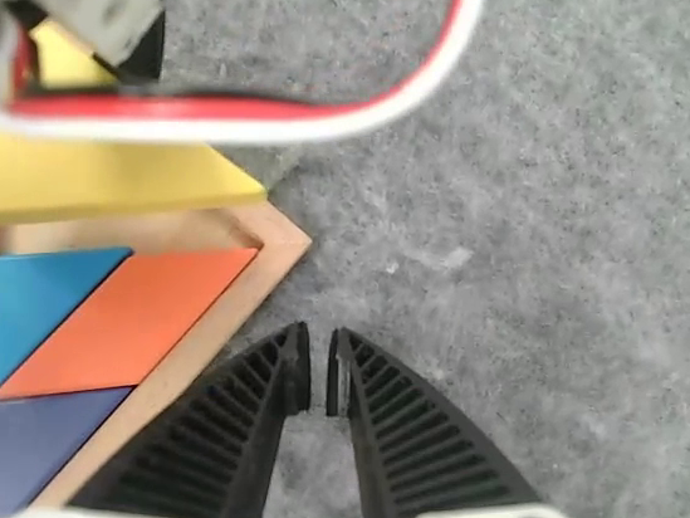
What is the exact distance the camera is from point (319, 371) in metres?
0.17

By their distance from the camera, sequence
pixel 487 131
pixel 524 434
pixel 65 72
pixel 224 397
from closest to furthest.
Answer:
1. pixel 224 397
2. pixel 65 72
3. pixel 524 434
4. pixel 487 131

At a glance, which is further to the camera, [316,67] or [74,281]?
[316,67]

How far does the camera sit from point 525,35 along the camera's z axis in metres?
0.21

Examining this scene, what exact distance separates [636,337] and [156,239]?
0.16 m

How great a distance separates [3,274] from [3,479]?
5.1 cm

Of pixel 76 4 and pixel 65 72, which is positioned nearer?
pixel 76 4

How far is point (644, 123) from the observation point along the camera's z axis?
0.712 feet

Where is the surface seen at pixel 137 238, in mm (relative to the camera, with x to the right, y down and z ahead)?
(-60, -6, 165)

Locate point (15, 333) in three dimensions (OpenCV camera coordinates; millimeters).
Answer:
(-84, 19, 147)

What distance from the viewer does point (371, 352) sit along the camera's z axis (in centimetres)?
12.3

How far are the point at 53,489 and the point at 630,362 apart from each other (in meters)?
0.18

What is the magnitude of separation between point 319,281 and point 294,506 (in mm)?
65

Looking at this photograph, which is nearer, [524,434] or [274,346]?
[274,346]

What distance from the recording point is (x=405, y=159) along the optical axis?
19.1 centimetres

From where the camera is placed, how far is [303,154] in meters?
0.18

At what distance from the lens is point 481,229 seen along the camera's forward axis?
0.628 feet

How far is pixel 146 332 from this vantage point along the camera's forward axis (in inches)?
6.04

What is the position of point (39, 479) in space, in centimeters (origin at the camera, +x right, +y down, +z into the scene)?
(-7.5, 5.4, 14.1)

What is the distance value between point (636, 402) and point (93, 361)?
0.17 meters

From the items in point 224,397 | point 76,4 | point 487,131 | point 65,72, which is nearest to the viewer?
point 76,4

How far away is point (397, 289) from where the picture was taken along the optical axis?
0.18m

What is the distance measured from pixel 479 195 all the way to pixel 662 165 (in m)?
0.08
